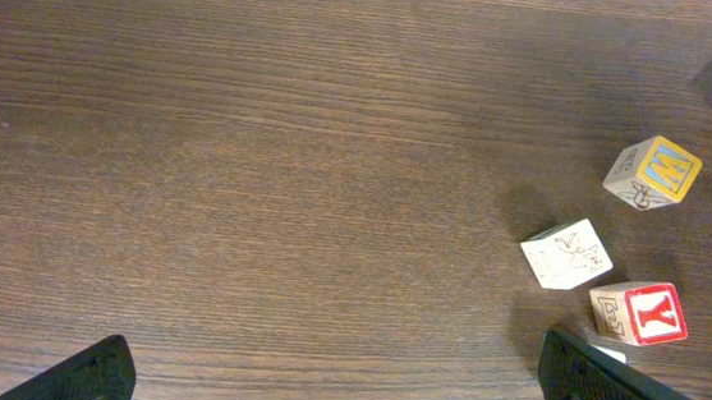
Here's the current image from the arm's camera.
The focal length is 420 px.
I'm wondering whether the yellow block is less wide than 60 mm.
A. Yes
B. No
A

